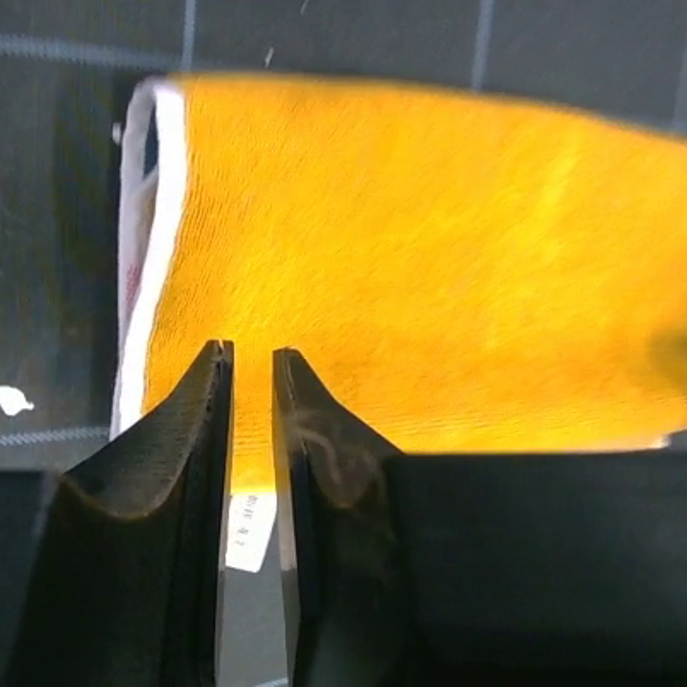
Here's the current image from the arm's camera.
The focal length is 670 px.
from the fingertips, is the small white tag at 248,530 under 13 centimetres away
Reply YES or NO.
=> YES
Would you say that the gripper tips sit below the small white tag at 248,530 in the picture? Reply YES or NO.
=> NO
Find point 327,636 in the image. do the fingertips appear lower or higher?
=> higher
